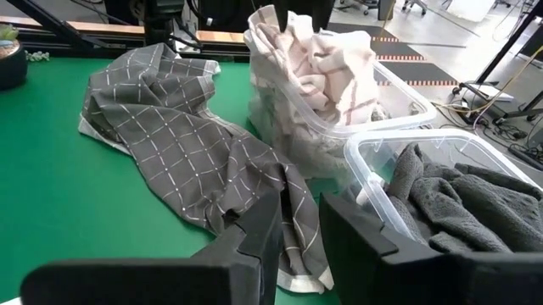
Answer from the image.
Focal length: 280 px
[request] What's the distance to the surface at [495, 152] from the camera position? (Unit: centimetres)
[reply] Depth: 30.7 cm.
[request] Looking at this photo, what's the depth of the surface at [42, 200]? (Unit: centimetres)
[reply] Roughly 31.6 cm from the viewpoint.
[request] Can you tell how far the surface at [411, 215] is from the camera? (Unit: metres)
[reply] The camera is 0.249 m from the surface at [411, 215].
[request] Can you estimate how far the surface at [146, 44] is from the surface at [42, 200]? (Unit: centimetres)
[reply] Estimated: 38.3 cm.
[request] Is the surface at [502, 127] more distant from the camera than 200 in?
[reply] nope
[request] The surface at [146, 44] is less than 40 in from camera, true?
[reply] yep
